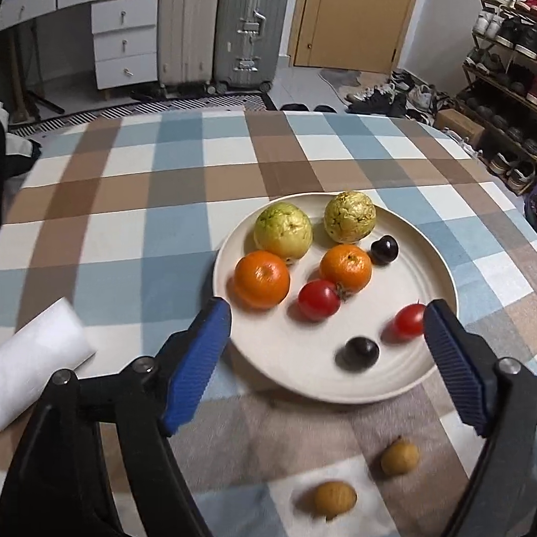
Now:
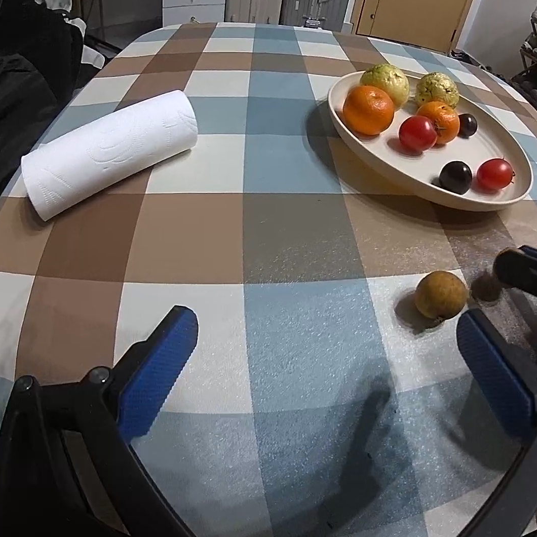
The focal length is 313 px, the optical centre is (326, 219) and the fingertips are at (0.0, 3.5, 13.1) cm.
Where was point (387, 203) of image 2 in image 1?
[286, 396]
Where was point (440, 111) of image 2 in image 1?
[346, 264]
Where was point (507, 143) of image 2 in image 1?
[433, 261]
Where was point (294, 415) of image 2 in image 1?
out of view
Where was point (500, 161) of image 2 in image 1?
[416, 309]
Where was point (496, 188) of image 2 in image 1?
[413, 337]
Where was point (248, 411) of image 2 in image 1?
out of view
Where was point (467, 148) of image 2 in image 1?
[386, 283]
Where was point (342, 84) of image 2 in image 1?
[238, 232]
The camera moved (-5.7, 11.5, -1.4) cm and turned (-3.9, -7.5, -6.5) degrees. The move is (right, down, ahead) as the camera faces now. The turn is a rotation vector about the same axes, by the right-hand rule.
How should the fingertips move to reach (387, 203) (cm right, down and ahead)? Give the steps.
Match in image 1: (286, 396)
Lens distortion: too large to triangulate
Depth by eye ≈ 21.1 cm
Right of the camera = (x − centre x) × depth ÷ focal length = (387 − 326) × 21.1 ÷ 313 = 4.1 cm
Down from the camera = (y − centre y) × depth ÷ focal length = (203 − 219) × 21.1 ÷ 313 = -1.1 cm
Offset = (right, down, depth) − fingertips = (4.1, -1.1, 21.1) − (0.0, 3.5, 13.1) = (4.1, -4.6, 8.0) cm
Between the fingers? no
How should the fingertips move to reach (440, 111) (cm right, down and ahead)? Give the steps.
Match in image 1: (346, 264)
Lens distortion: too large to triangulate
Depth by eye ≈ 25.0 cm
Right of the camera ≈ 10.0 cm
Down from the camera ≈ -9.5 cm
Offset = (right, down, depth) − fingertips = (10.0, -9.5, 25.0) − (0.0, 3.5, 13.1) = (10.0, -13.0, 11.9) cm
Between the fingers? no
